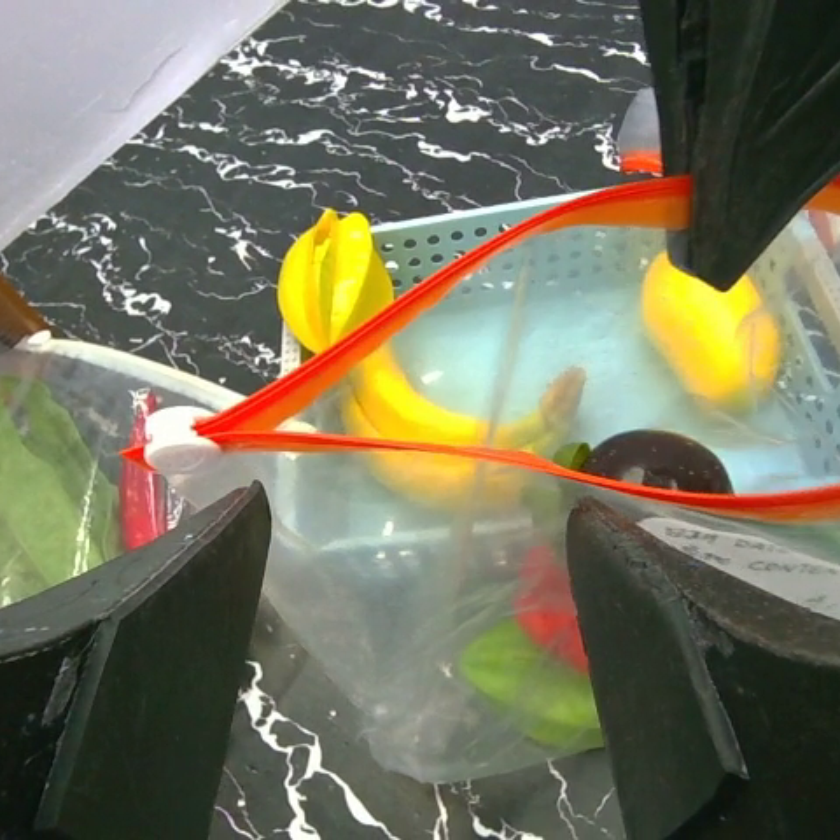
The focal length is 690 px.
What's the forward offset of the dark aubergine from the fingertips along the tool axis, in mm? Tell me briefly. 66 mm in the pointing direction.
Is the dark aubergine on the left or right of the gripper as seen in the photo? Tell me briefly. Right, as far as I can tell.
